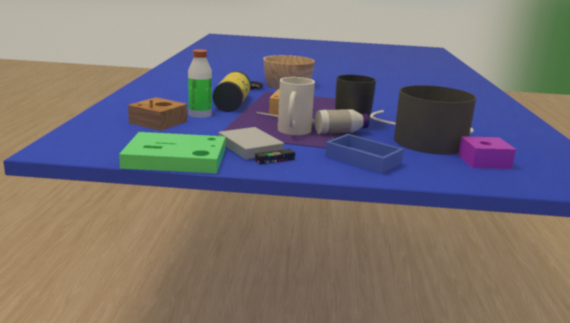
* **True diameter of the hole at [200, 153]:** 0.029 meters
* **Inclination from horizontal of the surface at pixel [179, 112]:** 90 deg
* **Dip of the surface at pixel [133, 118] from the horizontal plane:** 90 deg
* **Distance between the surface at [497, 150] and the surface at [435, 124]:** 0.120 meters
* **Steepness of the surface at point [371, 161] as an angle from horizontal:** 90 deg
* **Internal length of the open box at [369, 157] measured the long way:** 0.109 meters
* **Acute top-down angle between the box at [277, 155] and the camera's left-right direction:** 27 deg
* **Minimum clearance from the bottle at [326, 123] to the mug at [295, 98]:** 0.008 meters
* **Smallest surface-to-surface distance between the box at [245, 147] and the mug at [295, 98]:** 0.056 meters
